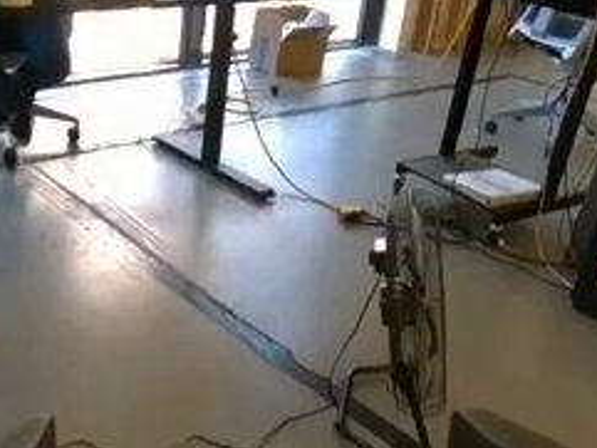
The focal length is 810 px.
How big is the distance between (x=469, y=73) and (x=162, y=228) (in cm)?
147.9

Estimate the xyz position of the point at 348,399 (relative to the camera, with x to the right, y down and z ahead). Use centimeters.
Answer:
(12.3, 45.5, 206.9)

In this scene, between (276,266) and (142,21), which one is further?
(142,21)

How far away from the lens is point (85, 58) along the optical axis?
4.131 meters

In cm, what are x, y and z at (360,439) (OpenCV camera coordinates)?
(14.8, 52.8, 195.5)

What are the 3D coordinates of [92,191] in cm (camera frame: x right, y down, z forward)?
(-81.1, -12.7, 309.9)

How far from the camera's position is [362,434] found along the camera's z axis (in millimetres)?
1977

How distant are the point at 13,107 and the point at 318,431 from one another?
5.861ft

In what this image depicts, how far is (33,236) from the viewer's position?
105.77 inches

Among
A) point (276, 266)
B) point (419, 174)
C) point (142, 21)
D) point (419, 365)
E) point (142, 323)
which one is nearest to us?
point (419, 365)

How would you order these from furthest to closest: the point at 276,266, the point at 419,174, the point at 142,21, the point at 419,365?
the point at 142,21
the point at 419,174
the point at 276,266
the point at 419,365

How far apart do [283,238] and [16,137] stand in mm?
1169

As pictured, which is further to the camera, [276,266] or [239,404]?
[276,266]

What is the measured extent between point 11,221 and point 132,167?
0.731m

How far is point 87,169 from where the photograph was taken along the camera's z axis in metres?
3.306

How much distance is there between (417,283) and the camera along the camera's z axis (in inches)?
72.42

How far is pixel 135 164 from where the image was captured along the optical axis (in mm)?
3432

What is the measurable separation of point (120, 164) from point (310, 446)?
1.871 m

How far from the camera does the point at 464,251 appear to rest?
3076 mm

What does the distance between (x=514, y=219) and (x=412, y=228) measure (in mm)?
1426

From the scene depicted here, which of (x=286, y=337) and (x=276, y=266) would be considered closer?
(x=286, y=337)

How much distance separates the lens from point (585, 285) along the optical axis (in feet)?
9.070

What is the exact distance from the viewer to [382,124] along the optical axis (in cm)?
437.0
